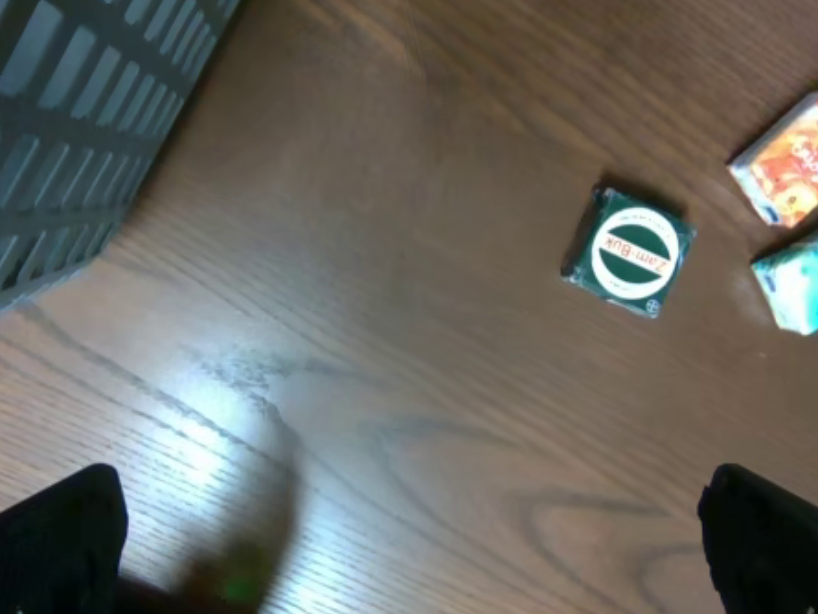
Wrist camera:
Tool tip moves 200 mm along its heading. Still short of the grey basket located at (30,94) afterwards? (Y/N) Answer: N
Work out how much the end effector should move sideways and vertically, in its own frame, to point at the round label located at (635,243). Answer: Right by 138 mm / down by 62 mm
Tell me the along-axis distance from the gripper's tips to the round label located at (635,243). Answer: Approximately 268 mm
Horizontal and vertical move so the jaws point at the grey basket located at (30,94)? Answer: Left by 109 mm / up by 48 mm
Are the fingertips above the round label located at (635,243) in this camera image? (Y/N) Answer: N
